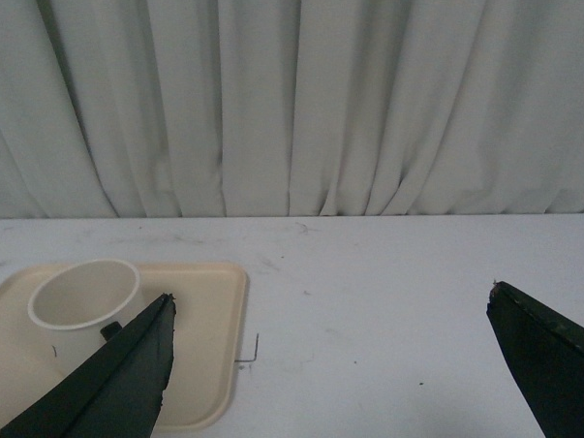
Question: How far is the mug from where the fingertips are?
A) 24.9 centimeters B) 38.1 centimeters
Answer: B)

